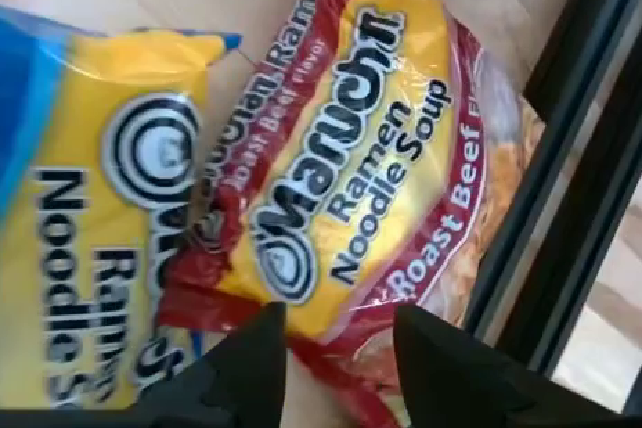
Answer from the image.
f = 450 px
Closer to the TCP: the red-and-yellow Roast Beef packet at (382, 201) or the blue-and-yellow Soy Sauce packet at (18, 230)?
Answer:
red-and-yellow Roast Beef packet
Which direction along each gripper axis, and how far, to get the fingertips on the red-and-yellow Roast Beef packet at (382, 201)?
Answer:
1.5 cm right, then 2.3 cm up, then 2.6 cm forward
